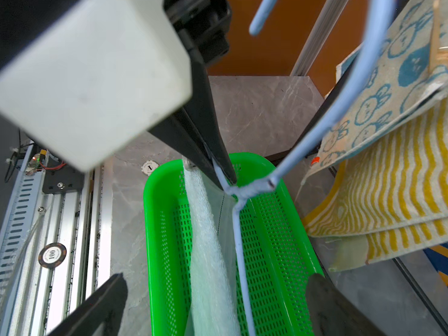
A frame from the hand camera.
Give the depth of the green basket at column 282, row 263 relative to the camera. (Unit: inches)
15 in.
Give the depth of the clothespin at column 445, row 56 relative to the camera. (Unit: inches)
8 in.
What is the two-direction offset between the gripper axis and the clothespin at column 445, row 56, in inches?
Right: 9 in / up: 4 in.
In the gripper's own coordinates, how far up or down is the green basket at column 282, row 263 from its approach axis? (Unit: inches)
Down: 9 in.
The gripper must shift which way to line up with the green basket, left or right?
Right.
